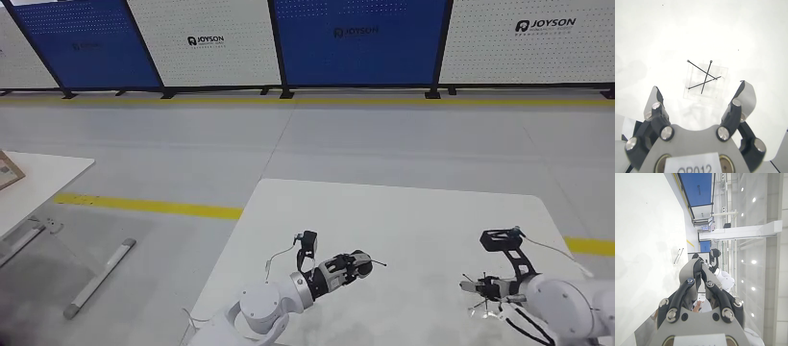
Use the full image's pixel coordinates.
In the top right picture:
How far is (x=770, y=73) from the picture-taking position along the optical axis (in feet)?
0.663

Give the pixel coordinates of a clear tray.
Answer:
(721, 70)

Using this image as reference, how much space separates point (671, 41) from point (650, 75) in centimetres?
11.9

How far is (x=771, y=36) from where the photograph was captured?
0.622 ft

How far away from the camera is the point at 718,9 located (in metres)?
0.185

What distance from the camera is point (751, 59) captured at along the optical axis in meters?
0.200

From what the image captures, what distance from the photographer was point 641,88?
220mm

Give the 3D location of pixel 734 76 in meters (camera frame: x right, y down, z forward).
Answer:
(0.091, -0.029, 0.208)

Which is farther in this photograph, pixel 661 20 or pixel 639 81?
pixel 639 81

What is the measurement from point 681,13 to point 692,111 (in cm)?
27.9

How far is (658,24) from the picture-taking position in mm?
195

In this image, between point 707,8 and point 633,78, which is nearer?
point 707,8

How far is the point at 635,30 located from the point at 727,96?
1.105ft

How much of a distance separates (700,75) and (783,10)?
0.258 meters

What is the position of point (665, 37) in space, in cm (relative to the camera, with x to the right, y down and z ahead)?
(-10.3, -14.2, 19.9)

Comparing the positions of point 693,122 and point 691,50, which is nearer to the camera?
point 691,50

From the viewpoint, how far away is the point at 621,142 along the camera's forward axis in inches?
13.45

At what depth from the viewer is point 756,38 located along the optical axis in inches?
7.57
